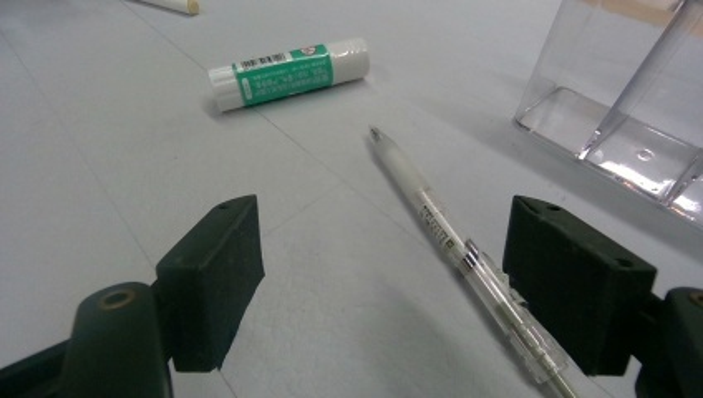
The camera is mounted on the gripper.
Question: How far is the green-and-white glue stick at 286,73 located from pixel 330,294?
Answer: ~133mm

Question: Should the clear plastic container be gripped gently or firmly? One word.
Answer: Gently

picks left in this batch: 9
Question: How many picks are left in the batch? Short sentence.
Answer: There are 9 picks left in the batch.

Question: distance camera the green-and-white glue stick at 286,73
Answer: ~211mm

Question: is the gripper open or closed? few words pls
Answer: Open, jaws apart

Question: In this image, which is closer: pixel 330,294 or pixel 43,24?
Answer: pixel 330,294

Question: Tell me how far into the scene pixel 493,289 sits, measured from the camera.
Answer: ~140mm

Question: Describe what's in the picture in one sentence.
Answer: Two dark gripper jaws are over a pale, lined surface with a clear pen, a green-and-white glue stick and a clear plastic container on it.

